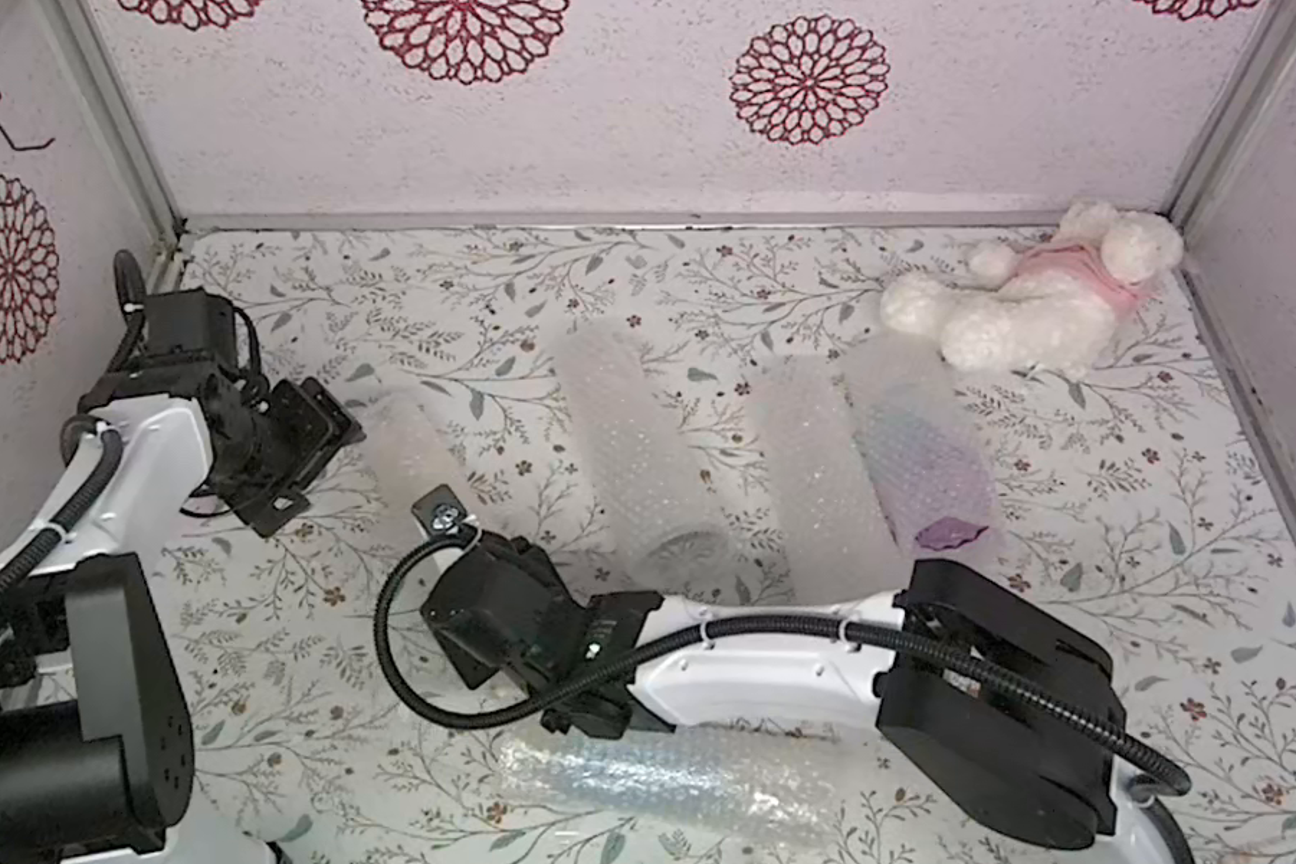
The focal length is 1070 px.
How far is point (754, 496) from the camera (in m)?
1.006
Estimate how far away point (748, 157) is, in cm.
122.7
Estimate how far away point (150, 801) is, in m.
0.467
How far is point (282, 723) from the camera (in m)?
0.877
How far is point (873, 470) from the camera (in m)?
0.970
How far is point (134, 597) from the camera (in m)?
0.467
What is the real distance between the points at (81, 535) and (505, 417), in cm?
57.8
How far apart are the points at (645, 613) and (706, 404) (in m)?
0.443
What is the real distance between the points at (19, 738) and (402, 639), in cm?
46.2
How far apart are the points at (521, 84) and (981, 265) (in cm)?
53.4
